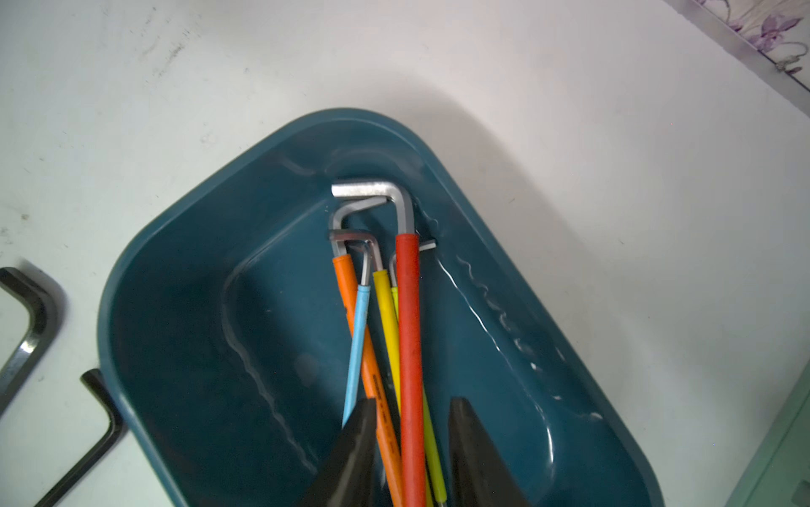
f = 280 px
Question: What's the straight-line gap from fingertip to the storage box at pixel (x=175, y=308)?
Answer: Approx. 13.1 cm

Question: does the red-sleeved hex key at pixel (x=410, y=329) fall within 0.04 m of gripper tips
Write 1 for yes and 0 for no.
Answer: 0

